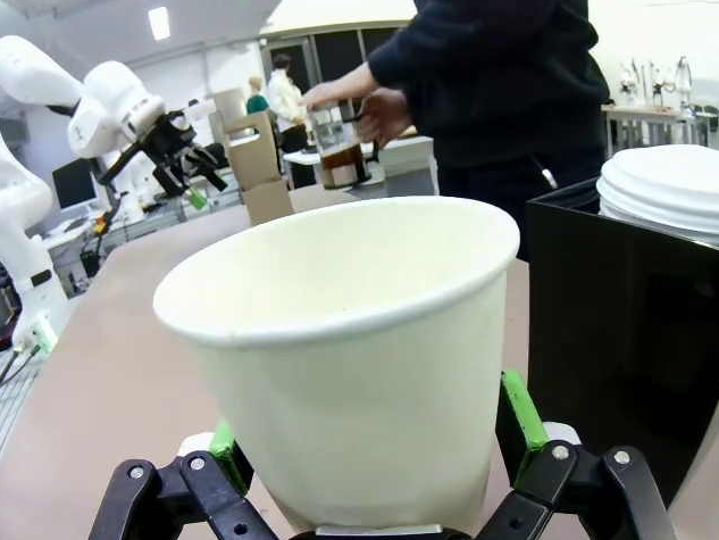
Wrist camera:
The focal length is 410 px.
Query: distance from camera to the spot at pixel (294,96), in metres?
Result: 4.288m
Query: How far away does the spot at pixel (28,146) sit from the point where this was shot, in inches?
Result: 182.0in
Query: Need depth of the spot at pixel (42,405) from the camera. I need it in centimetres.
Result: 34.2cm
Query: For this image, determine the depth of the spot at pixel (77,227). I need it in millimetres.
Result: 2195mm
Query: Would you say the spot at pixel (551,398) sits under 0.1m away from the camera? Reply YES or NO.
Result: NO
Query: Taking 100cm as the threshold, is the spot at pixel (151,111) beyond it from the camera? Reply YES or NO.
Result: NO
